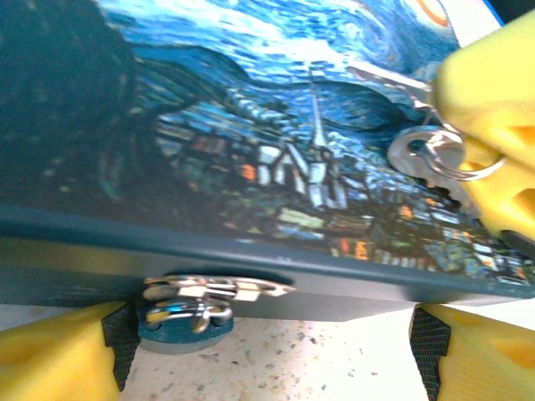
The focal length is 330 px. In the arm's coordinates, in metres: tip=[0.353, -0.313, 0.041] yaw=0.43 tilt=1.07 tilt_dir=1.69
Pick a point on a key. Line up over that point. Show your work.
Key: pixel (409, 151)
Going straight down, the gripper lands at: (271, 319)
Gap right in the image ~ 0.006 m
Gap up in the image ~ 0.027 m
Image right, in the arm's axes = (cos(yaw), sin(yaw)) = (cos(0.43), sin(0.43)) = (0.909, 0.417)
Image up, in the arm's axes = (-sin(yaw), cos(yaw)) = (-0.417, 0.909)
Move = gap right * image right + gap up * image up = 0.006 * (0.909, 0.417) + 0.027 * (-0.417, 0.909) = (-0.006, 0.027) m
New position = tip + move = (0.353, -0.313) + (-0.006, 0.027) = (0.347, -0.286) m
Distance to move = sqrt((-0.006)**2 + 0.027**2) = 0.028 m
Lined up before moving (within 0.02 m)? 0.028 >= 0.02, so no
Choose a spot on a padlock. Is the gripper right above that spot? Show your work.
Padlock: pixel (185, 331)
Going straight down, the gripper lands at: (271, 319)
Gap right in the image ~ -0.024 m
Gap up in the image ~ -0.005 m
Image right, in the arm's axes = (cos(yaw), sin(yaw)) = (cos(0.43), sin(0.43)) = (0.909, 0.417)
Image up, in the arm's axes = (-sin(yaw), cos(yaw)) = (-0.417, 0.909)
Move = gap right * image right + gap up * image up = -0.024 * (0.909, 0.417) + (-0.005) * (-0.417, 0.909) = (-0.020, -0.015) m
New position = tip + move = (0.353, -0.313) + (-0.020, -0.015) = (0.333, -0.328) m
Distance to move = sqrt((-0.020)**2 + (-0.015)**2) = 0.025 m
Lined up (within 0.02 m)? 0.025 >= 0.02, so no
